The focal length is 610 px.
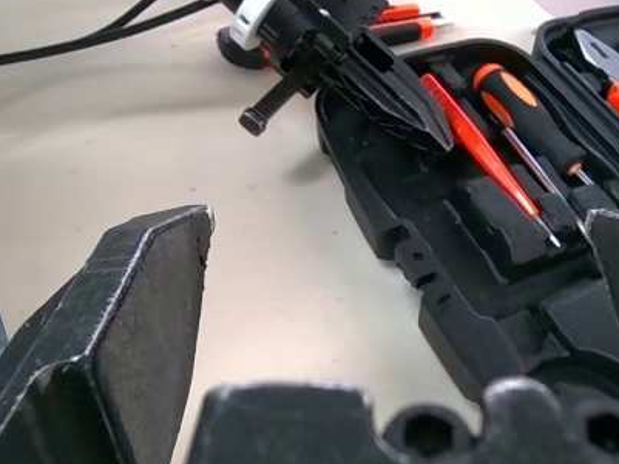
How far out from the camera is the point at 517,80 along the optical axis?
1.061 ft

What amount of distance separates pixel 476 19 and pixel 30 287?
11.30 inches

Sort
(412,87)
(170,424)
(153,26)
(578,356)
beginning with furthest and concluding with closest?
(153,26)
(412,87)
(578,356)
(170,424)

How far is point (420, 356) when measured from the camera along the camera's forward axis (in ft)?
0.787

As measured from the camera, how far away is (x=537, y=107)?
30.9cm

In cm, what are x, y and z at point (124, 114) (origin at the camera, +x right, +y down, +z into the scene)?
(-9.6, -6.1, 32.2)

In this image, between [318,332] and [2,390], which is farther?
[318,332]

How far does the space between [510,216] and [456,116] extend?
66mm

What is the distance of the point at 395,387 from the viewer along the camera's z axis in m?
0.232

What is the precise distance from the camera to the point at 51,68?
13.47 inches

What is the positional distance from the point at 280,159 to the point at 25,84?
5.82 inches

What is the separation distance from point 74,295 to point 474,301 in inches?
7.91

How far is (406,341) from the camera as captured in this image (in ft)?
0.800

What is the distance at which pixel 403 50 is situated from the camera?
354 millimetres

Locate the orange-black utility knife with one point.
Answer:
(397,17)

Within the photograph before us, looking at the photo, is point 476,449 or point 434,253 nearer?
point 476,449

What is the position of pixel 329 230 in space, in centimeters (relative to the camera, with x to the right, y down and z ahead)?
(1.0, -0.1, 27.9)

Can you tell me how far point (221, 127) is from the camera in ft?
1.042
